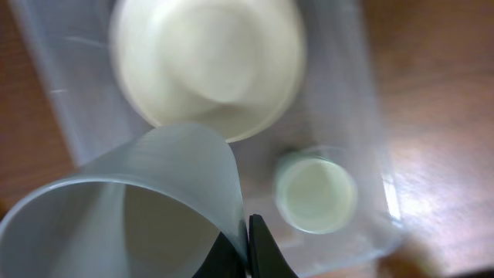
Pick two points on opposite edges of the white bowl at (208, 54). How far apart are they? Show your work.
Real size ≈ 20.3 cm
Edges: (116, 71), (302, 71)
Apparent size = 302 − 116 = 186 px
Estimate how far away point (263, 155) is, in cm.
36.6
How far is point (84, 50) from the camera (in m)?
0.34
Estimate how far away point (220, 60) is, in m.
0.32
